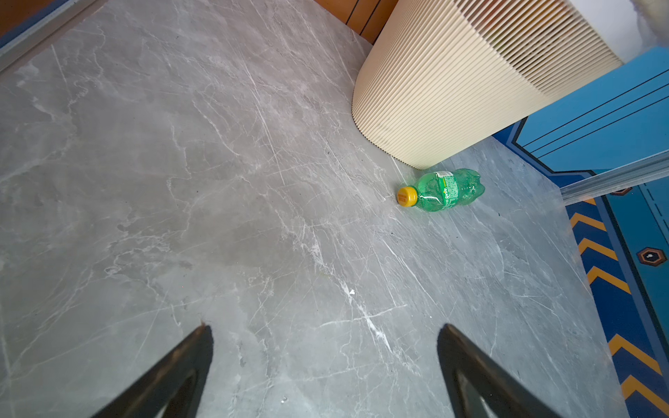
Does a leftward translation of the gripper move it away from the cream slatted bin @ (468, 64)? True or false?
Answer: True
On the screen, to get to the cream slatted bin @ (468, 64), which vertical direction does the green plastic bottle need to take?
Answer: up
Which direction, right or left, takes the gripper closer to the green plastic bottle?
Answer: right
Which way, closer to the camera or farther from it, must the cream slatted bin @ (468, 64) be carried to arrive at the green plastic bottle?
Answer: farther
